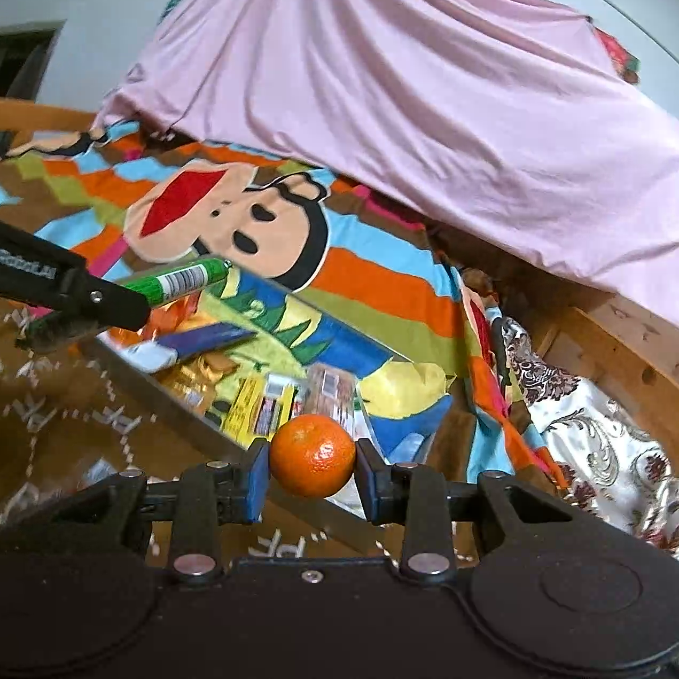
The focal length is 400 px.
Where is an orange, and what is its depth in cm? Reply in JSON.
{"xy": [312, 453], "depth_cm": 12.6}
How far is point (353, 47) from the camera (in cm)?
69.1
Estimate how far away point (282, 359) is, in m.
0.43
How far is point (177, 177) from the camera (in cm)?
54.6
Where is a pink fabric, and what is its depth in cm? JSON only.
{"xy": [481, 106], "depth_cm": 60.8}
